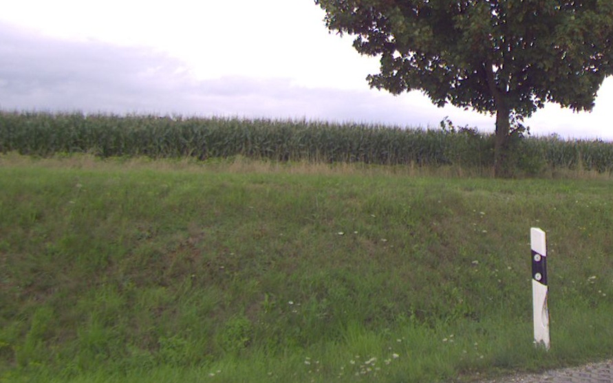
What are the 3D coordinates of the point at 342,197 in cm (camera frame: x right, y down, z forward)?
(48, 8, 877)

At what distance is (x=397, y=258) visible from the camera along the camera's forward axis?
7959 millimetres

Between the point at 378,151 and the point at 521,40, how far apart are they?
467 inches

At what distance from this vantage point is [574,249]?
8.72 meters

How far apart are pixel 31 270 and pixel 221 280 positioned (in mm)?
1674

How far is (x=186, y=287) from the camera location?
685 cm

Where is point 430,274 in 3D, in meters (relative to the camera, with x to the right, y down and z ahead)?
(1.43, 0.92, 7.78)

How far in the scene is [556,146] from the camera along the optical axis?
28.9 m

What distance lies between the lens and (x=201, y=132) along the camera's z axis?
26788 millimetres

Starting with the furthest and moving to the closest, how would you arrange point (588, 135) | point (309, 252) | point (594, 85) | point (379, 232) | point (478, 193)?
point (588, 135) > point (594, 85) > point (478, 193) > point (379, 232) > point (309, 252)

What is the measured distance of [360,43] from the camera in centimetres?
1840

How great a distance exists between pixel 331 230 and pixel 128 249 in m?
2.26

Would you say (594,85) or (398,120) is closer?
(594,85)

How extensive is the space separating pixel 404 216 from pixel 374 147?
19610 mm

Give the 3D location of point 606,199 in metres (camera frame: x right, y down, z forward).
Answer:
(4.53, 0.11, 9.81)

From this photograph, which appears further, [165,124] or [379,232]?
[165,124]

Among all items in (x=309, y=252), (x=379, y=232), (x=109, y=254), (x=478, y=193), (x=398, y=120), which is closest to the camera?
(x=109, y=254)

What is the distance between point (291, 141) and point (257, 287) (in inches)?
769

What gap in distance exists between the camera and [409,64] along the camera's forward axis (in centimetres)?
1904

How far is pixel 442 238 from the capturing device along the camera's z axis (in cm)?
839

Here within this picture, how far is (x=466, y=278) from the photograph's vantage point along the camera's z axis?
7.75 meters

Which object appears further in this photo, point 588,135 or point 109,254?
point 588,135

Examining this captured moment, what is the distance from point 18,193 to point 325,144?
765 inches
